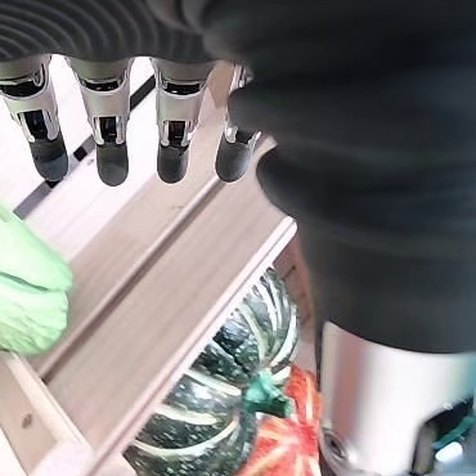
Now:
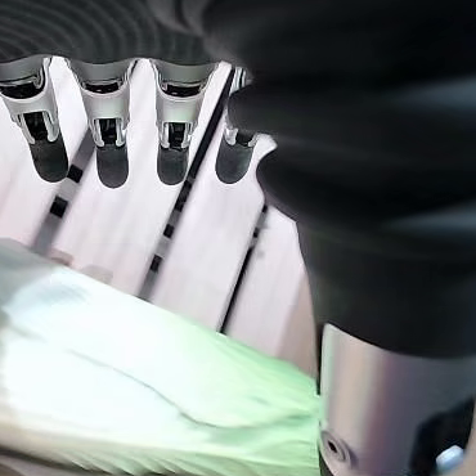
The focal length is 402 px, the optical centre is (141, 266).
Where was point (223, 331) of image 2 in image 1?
[20, 214]
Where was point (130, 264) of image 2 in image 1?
out of view
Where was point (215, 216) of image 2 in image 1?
hidden
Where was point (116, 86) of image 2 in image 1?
on the gripper
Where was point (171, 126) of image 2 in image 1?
on the gripper
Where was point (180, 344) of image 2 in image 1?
out of view
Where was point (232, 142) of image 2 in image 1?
on the gripper
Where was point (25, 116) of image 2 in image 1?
on the gripper
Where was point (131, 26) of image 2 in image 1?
on the gripper
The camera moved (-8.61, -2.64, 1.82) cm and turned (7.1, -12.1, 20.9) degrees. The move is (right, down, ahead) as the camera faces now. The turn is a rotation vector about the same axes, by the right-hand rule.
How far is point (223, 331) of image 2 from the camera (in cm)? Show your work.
Match in image 1: (20, 214)
Lens distortion: small
With the camera's turn undone = (20, 214) rotated by (-7.1, 12.1, -20.9) degrees = (106, 294)
Parallax in x = 106 - 223 = -117 px
Pixels from centre = 106 - 141 = -35 px
Depth = (focal length * move right - pixels from centre * move ahead) / parallax = (402 * (-8.61) - (-35) * 1.82) / (-117) = (-3461.22 - (-63.7)) / (-117) = -3397.52 / (-117) = 29.0 cm
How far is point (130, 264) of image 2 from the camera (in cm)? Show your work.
Match in image 1: out of view, so can't triangulate
Depth by eye ≈ 24.6 cm
